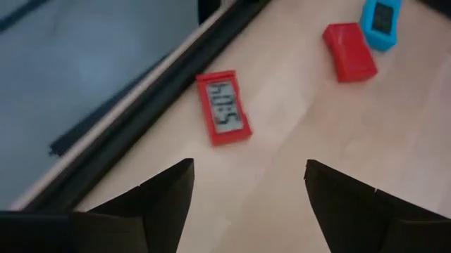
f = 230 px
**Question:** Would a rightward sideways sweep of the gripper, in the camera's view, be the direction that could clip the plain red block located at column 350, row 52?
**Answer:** Yes

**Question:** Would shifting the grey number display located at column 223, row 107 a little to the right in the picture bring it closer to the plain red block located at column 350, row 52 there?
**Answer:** Yes

